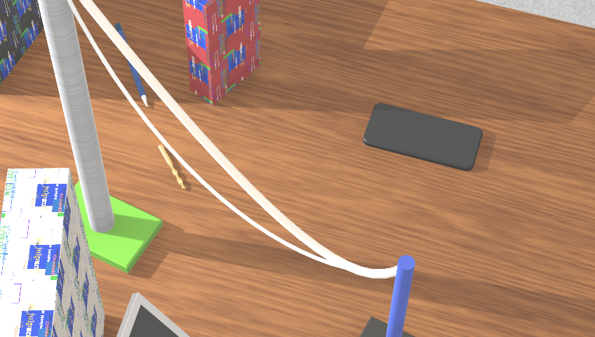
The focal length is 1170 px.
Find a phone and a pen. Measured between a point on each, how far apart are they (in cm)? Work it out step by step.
Phone: pixel (423, 137), depth: about 145.8 cm
Pen: pixel (133, 71), depth: about 151.5 cm
Difference across the image: about 37.9 cm
Depth difference = 151.5 - 145.8 = 5.7 cm
Straight-line distance = sqrt(difference across the image^2 + depth difference^2) = sqrt(37.9^2 + 5.7^2) = 38.3 cm
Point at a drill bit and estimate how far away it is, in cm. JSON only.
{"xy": [170, 165], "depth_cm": 143.1}
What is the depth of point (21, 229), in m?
1.047
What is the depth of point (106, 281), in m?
1.338
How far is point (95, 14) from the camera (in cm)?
104.9
